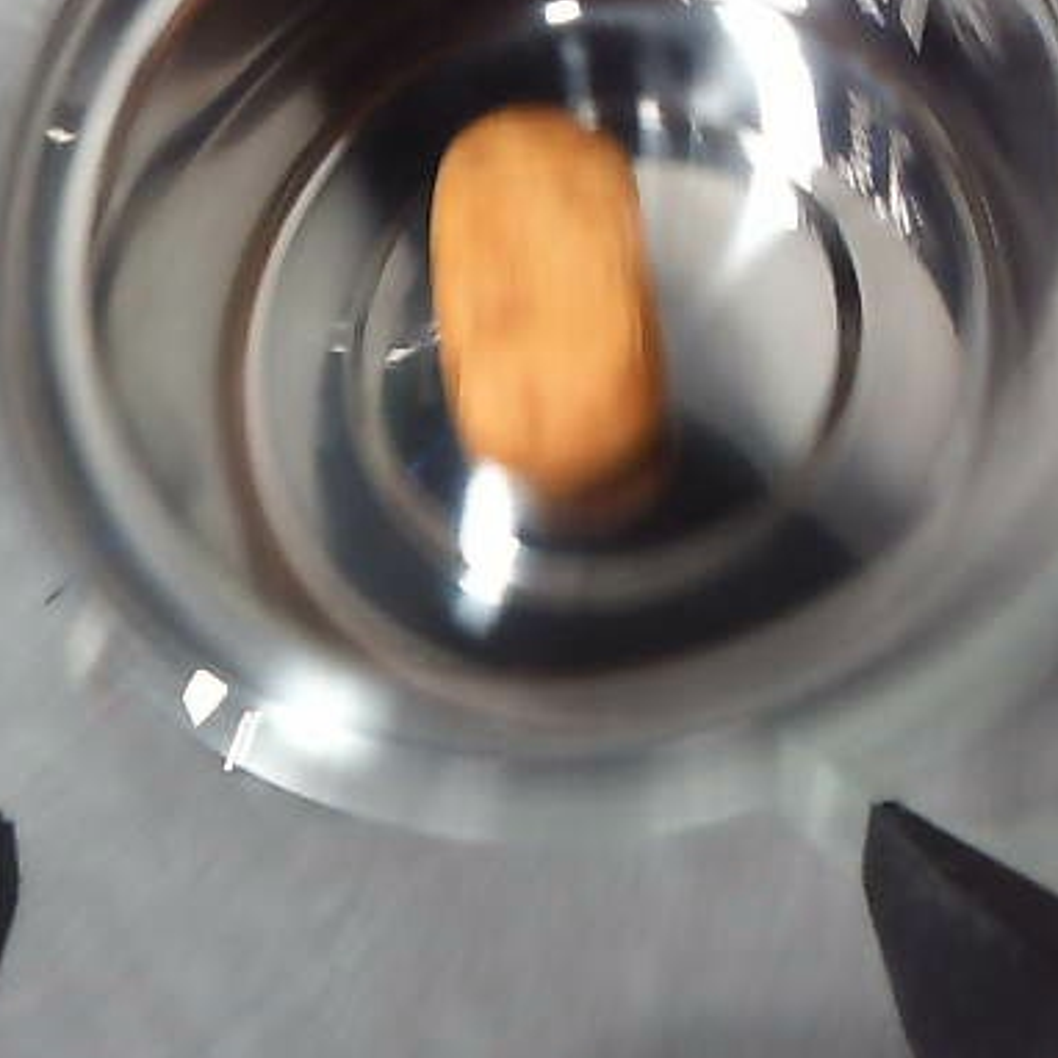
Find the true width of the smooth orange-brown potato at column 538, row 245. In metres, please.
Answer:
0.046 m
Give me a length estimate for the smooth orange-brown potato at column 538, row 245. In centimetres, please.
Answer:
9.4 cm
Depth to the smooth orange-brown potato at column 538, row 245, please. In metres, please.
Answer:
0.276 m
